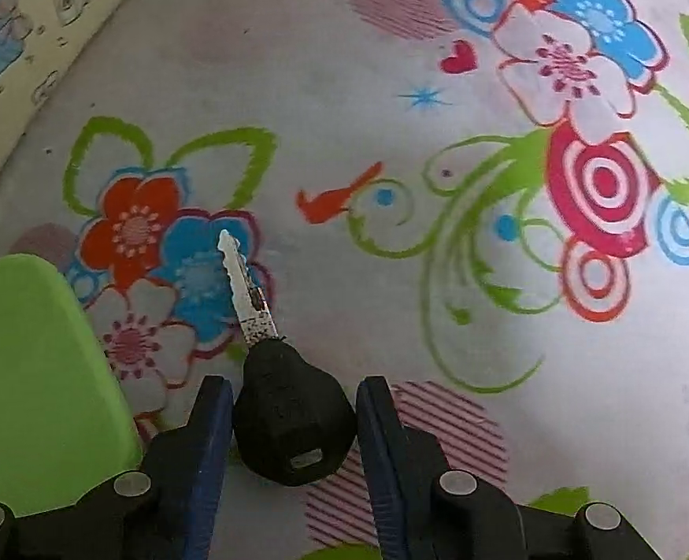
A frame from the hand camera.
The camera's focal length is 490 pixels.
Question: Is point 614,124 more distant from the camera than 0.078 meters?
1) No
2) Yes
Answer: 2

Question: Is point 280,16 more distant from the camera than 0.24 meters?
1) Yes
2) No
Answer: 2

Question: Is point 557,144 more distant from the camera than 0.2 meters?
1) Yes
2) No
Answer: 2

Question: Is point 229,250 more distant from the camera than 0.1 meters?
1) Yes
2) No
Answer: 1

Question: Is point 11,239 more distant from the camera than 0.2 meters?
1) Yes
2) No
Answer: 2

Question: Is point 492,188 more distant from the camera than 0.07 meters?
1) Yes
2) No
Answer: 1

Question: Are the camera and point 635,314 separated by more than 0.07 meters?
1) Yes
2) No
Answer: 1

Question: what is distance between point 492,188 and point 557,144
1) 0.008 meters
2) 0.017 meters
3) 0.004 meters
4) 0.037 meters
Answer: 4

